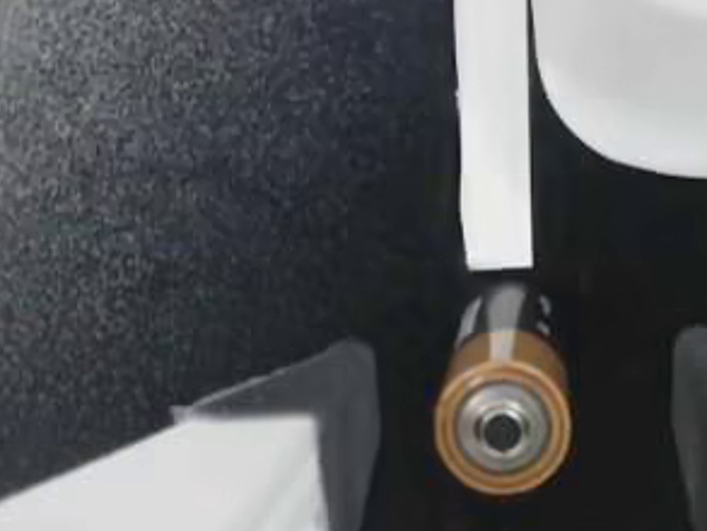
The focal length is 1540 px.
The depth of the point at (684, 158) is 18 cm.
From where the picture was taken, the point at (259, 331) is about 20 cm away.
The point at (285, 327) sits 20 cm from the camera.
Looking through the camera, the point at (652, 331) is about 20 cm away.
